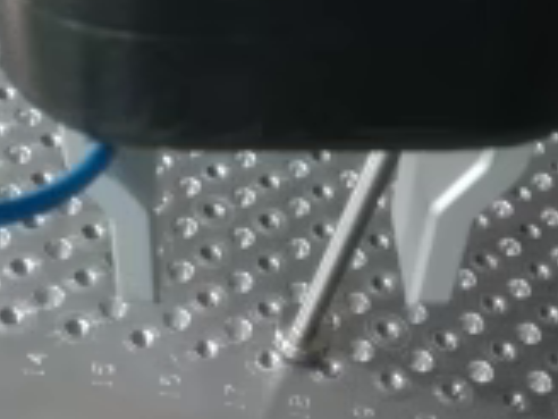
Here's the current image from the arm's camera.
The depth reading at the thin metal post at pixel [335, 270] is 0.302 metres.
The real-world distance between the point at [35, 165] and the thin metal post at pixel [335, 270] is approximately 0.116 metres.
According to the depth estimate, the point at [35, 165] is 0.351 metres from the camera.
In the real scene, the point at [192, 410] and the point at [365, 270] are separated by 0.089 metres, point to point.
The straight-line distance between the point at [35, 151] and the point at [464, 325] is 0.159 metres.
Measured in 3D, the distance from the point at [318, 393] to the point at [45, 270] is 0.093 metres.
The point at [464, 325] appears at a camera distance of 0.358 metres.
